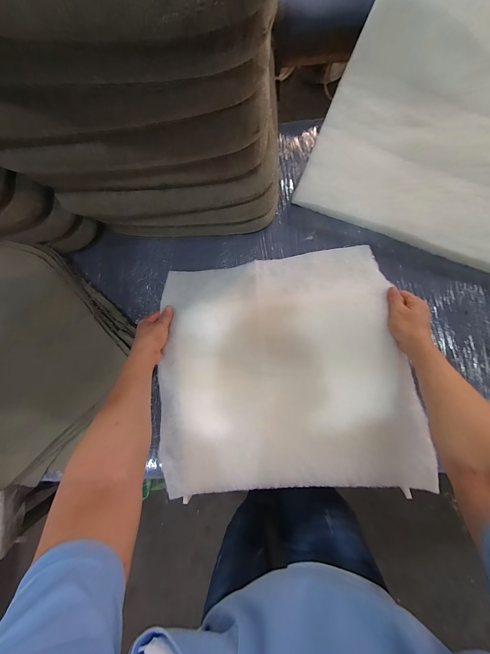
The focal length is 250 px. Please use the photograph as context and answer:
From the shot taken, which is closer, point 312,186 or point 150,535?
point 312,186

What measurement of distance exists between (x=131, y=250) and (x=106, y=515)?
1.880 ft

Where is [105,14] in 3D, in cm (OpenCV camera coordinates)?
(-9.7, -21.7, 17.0)

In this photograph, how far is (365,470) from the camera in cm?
49.9

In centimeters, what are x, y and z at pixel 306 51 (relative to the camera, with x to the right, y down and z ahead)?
(14.9, -66.6, 59.3)

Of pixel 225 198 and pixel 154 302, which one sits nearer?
pixel 225 198

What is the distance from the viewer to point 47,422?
0.63m

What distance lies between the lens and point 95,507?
11.15 inches

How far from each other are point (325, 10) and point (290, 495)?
1.10 metres

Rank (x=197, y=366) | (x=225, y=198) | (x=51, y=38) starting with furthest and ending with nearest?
(x=197, y=366)
(x=225, y=198)
(x=51, y=38)

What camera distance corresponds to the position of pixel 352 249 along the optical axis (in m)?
0.60

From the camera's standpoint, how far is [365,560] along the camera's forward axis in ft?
1.43

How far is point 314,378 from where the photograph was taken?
52.3 centimetres

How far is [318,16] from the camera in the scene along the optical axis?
546mm

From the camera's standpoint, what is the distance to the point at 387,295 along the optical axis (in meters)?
0.52

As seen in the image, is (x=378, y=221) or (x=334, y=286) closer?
(x=334, y=286)

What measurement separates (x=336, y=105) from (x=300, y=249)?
32.8cm

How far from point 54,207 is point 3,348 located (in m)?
0.38

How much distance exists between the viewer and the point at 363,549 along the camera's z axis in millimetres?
458

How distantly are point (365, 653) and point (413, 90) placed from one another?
92.8 centimetres

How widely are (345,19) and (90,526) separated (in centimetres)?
102.1

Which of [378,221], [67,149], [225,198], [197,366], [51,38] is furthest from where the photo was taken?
[378,221]

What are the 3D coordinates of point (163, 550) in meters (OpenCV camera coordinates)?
(-0.385, 1.062, 1.163)
